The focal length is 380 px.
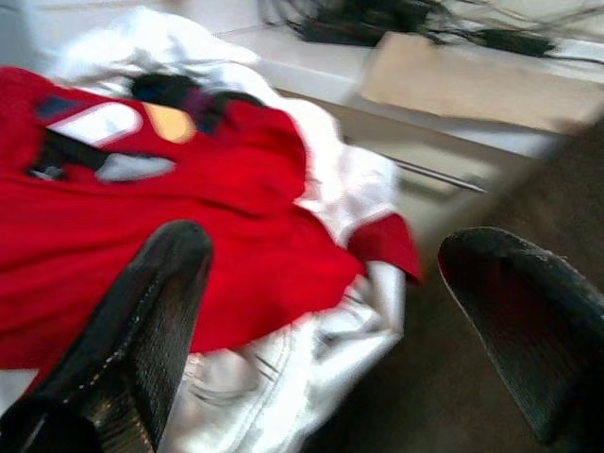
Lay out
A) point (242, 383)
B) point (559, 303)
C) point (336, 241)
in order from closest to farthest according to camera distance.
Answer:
point (559, 303), point (242, 383), point (336, 241)

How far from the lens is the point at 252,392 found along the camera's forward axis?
0.190 metres

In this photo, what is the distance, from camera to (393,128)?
453 mm

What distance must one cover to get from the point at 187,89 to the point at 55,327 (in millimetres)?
213

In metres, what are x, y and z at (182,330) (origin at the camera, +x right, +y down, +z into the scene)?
(-0.026, 0.024, 0.083)

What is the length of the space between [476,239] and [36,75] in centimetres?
30.4

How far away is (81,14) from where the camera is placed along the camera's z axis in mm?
373

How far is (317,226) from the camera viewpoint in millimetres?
269

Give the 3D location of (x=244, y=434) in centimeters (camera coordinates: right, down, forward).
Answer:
(-2.7, 10.2, 18.3)

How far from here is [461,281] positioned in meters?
0.092

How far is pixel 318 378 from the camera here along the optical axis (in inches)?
8.72

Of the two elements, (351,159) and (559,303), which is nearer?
(559,303)

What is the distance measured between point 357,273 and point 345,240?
4.5 centimetres

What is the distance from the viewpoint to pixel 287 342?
0.676ft

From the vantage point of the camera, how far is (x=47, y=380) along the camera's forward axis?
0.177 feet

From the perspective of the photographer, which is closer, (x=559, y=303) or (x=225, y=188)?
(x=559, y=303)

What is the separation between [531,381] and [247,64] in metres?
0.358

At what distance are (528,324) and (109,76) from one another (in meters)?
0.348

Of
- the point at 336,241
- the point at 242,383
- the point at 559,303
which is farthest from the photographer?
the point at 336,241

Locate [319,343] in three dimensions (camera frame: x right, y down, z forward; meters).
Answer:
(0.011, 0.074, 0.232)

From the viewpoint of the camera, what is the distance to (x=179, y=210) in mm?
221

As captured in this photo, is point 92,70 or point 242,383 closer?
point 242,383
